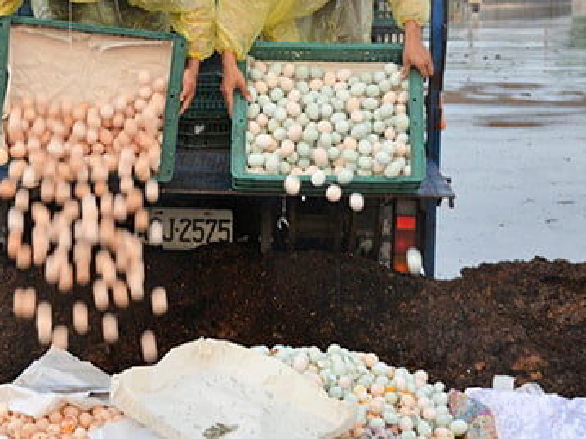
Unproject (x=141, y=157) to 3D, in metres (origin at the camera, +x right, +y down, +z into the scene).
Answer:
(-0.61, -0.25, 4.70)

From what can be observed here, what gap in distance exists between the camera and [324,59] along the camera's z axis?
5123 millimetres

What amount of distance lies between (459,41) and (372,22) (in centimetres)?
1776

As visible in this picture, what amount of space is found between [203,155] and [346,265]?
2.71 feet

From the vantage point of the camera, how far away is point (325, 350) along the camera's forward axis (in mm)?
5127

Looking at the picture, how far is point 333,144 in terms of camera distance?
4.89 m

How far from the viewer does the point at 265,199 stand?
5489mm

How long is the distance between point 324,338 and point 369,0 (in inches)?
65.9

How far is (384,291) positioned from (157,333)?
1025 mm

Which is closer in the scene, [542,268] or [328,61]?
[328,61]

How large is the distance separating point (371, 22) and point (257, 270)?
1.32 m

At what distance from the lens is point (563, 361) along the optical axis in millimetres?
4893

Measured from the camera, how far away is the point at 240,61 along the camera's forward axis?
5024mm

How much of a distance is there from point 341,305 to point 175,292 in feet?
2.54

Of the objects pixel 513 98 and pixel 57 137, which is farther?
pixel 513 98

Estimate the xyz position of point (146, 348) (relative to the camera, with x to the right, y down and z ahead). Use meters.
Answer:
(-0.59, 0.52, 4.76)

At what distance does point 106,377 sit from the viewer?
15.5 ft

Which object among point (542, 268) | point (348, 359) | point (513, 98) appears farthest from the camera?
point (513, 98)

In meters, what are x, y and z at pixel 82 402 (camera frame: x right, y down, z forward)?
(-0.80, 0.69, 4.45)

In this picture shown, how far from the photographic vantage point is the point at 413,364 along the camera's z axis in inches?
199

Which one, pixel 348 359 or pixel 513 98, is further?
pixel 513 98

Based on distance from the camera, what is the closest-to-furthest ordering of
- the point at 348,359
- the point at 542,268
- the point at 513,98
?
1. the point at 348,359
2. the point at 542,268
3. the point at 513,98

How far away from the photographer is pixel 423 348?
5.11 meters
